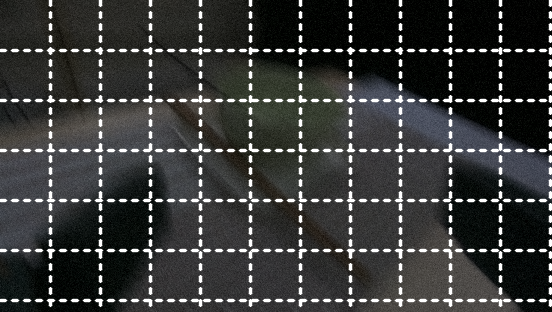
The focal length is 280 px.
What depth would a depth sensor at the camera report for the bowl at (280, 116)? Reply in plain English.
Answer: 30.9cm, roughly.
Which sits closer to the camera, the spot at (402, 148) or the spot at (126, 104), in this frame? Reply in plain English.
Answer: Looks like the spot at (402, 148).
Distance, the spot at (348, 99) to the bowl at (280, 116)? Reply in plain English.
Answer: Roughly 18.0cm in a straight line.
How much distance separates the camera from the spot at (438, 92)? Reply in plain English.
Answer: 105.8cm from the camera.
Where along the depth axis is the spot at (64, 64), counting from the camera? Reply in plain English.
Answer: 115.3cm, roughly.
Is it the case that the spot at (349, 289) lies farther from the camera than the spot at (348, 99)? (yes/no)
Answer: No
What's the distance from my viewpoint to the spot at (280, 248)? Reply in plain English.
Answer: I'd say 20.3cm.
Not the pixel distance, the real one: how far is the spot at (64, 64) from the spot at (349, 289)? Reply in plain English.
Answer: About 141.2cm apart.
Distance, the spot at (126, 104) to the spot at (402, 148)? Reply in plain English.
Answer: Around 159.3cm.
